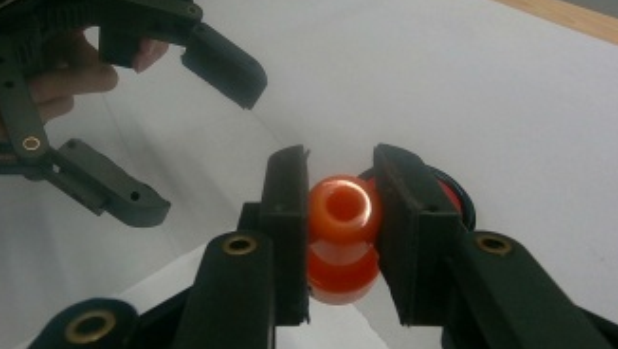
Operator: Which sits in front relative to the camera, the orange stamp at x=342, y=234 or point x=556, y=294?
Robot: point x=556, y=294
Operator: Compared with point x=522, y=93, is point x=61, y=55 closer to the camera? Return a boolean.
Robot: true
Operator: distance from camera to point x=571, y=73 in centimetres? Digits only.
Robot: 32.3
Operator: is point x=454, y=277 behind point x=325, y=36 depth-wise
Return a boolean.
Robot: false
